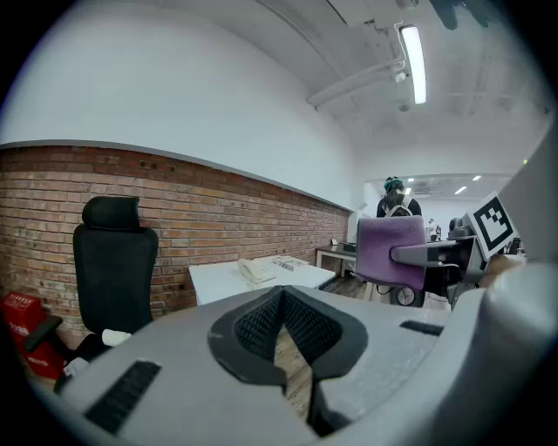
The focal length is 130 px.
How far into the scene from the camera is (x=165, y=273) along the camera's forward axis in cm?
64.7

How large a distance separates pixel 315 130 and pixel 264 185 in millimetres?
1161

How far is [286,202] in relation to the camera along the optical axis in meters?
1.384

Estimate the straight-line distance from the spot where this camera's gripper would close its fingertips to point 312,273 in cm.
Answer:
81.1

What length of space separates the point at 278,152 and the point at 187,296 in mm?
1366

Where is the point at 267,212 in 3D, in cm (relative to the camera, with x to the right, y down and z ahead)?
(-11.9, -9.2, 121.4)

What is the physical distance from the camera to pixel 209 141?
698mm

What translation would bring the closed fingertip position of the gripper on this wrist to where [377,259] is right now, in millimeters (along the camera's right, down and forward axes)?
(158, 10, 79)

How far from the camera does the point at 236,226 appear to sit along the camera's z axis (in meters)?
1.006

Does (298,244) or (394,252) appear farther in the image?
(298,244)

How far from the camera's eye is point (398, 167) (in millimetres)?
2118

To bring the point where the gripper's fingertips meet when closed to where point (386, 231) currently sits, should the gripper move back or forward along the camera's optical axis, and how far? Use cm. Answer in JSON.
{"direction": "forward", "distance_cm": 6.8}

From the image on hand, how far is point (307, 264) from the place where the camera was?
37.57 inches

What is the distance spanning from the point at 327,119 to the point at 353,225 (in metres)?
2.174

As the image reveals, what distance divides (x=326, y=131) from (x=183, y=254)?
2.394 meters

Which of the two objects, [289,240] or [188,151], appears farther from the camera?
[289,240]

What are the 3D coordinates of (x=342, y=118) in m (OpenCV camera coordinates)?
(1.202, -2.016, 2.014)

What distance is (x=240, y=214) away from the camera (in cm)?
102.6

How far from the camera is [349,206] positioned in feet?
7.846

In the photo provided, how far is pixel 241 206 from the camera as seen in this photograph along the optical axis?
1.035 metres

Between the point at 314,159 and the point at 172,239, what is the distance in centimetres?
162.6

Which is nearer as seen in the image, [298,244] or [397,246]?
[397,246]

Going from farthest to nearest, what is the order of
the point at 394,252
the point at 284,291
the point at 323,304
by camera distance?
1. the point at 394,252
2. the point at 284,291
3. the point at 323,304

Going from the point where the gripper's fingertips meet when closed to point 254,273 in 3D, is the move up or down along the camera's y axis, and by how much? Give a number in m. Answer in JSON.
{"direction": "down", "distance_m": 0.222}

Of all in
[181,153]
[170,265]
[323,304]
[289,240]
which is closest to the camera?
[323,304]

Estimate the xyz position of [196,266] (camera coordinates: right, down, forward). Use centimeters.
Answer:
(-56.6, 30.1, 78.2)

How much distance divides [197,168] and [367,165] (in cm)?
325.7
